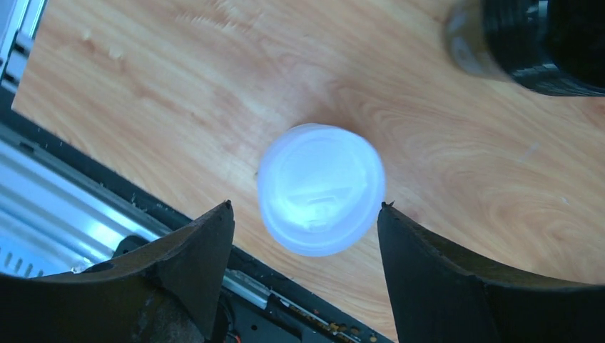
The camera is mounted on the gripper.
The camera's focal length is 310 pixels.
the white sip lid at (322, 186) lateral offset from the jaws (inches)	right: 0.4
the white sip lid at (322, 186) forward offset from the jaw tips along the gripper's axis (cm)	5.3
